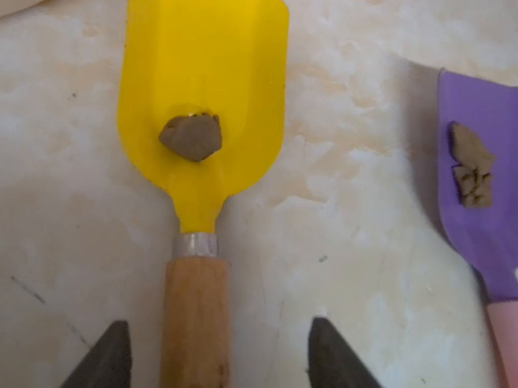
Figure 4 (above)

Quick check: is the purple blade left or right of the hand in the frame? right
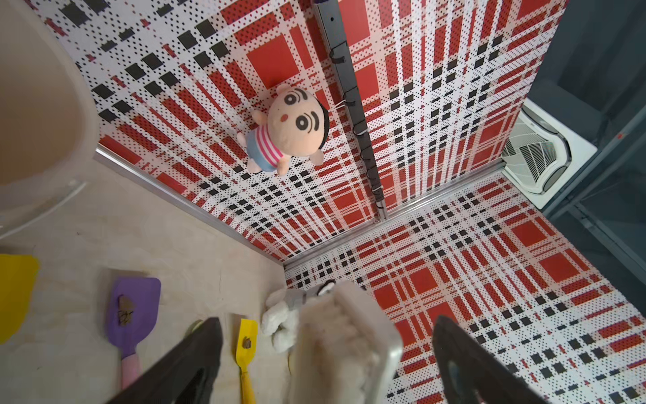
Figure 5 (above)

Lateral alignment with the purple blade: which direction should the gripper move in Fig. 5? left
